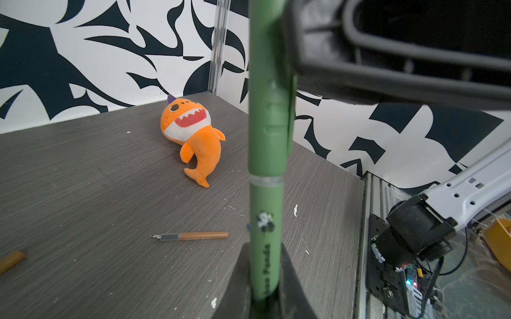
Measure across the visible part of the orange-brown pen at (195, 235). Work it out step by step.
Physical size ≈ 12.3 cm
Opposite edges: (152, 237), (228, 234)
Apparent size = √((228 − 152)² + (237 − 234)²) = 76 px
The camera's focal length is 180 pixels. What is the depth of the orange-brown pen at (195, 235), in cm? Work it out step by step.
Depth = focal length × physical size ÷ apparent size = 180 × 12.3 ÷ 76 = 29.1 cm
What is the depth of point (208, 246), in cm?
30.6
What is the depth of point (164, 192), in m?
0.358
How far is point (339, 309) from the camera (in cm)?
29.1
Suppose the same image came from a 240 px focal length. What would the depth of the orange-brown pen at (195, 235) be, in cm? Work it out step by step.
Depth = focal length × physical size ÷ apparent size = 240 × 12.3 ÷ 76 = 38.8 cm
